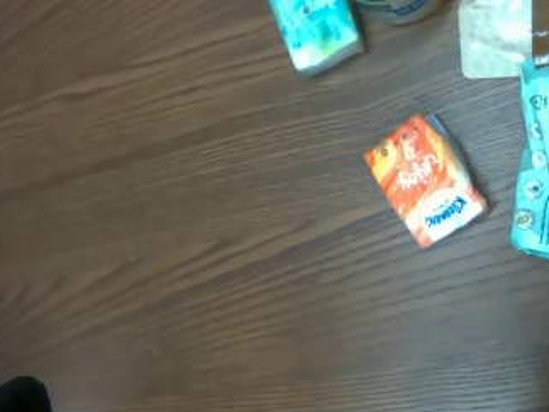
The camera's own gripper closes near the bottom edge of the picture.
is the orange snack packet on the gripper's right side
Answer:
yes
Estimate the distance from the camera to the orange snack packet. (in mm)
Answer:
349
